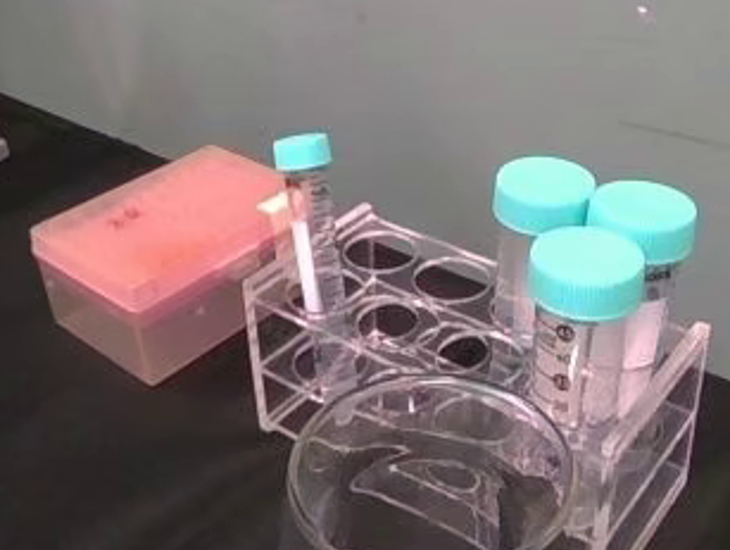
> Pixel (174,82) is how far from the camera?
around 1041mm
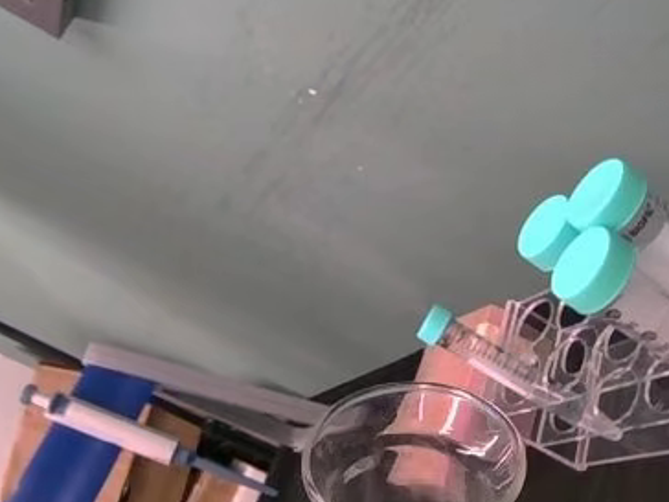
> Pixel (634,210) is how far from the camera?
around 285mm
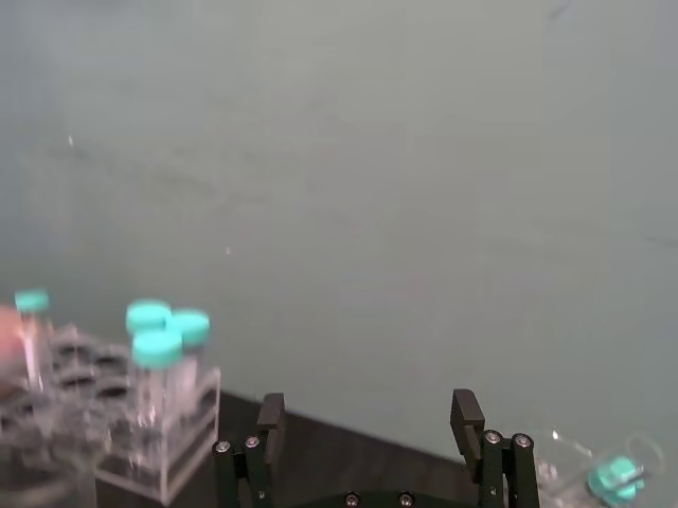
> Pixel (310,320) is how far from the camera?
around 586mm
